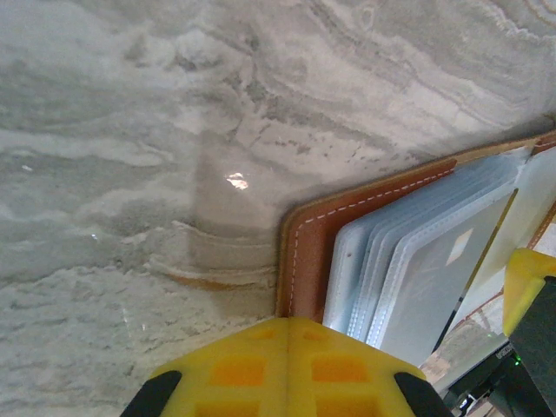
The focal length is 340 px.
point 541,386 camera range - 0.140 meters
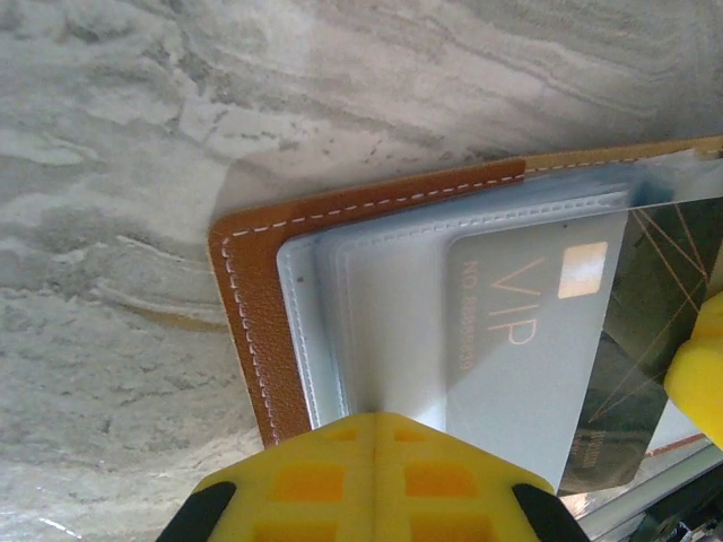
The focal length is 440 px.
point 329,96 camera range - 0.067 meters
